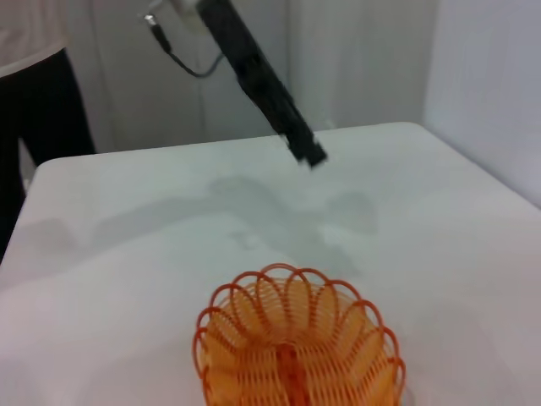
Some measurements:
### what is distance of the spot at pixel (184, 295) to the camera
The spot at pixel (184, 295) sits 0.49m from the camera.

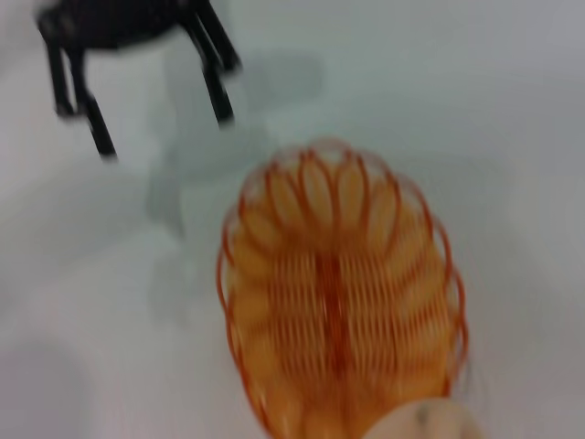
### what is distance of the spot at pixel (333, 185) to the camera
The spot at pixel (333, 185) sits 0.39m from the camera.

